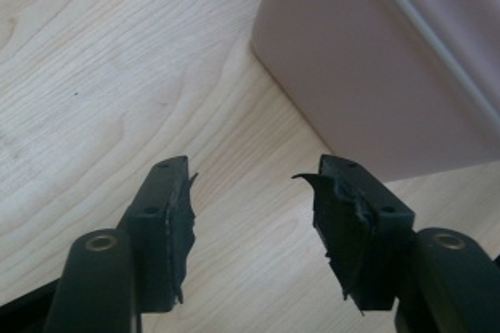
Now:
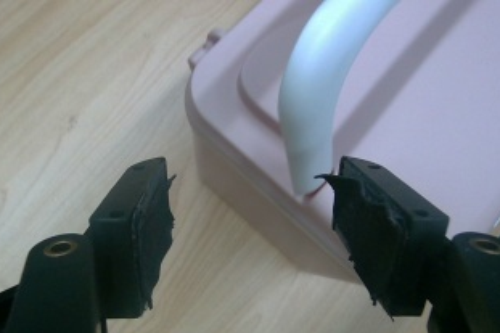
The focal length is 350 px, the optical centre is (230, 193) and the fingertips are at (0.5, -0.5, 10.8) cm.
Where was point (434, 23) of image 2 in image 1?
out of view
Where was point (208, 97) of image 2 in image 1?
out of view
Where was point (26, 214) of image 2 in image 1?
[37, 54]
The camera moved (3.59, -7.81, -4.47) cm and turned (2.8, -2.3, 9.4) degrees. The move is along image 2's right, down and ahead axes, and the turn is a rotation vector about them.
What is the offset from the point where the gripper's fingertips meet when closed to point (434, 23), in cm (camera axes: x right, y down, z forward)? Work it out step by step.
Same point in image 1: out of view, so can't triangulate
Estimated depth: about 20.1 cm
Right of the camera: about 11.9 cm
Down from the camera: about -9.9 cm
Offset = (right, down, depth) - fingertips = (11.9, -9.9, 20.1) - (0.5, -0.5, 10.8) = (11.4, -9.4, 9.3) cm
Would the fingertips close on that exact spot? no
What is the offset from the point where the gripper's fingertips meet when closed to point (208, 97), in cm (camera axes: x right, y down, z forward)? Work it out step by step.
Same point in image 1: out of view, so can't triangulate
Estimated depth: about 18.3 cm
Right of the camera = (x - centre x) * depth / focal length = (208 - 230) * 18.3 / 350 = -1.2 cm
Down from the camera = (y - centre y) * depth / focal length = (97 - 193) * 18.3 / 350 = -5.0 cm
Offset = (right, down, depth) - fingertips = (-1.2, -5.0, 18.3) - (0.5, -0.5, 10.8) = (-1.7, -4.5, 7.5) cm
Would the fingertips close on that exact spot? no
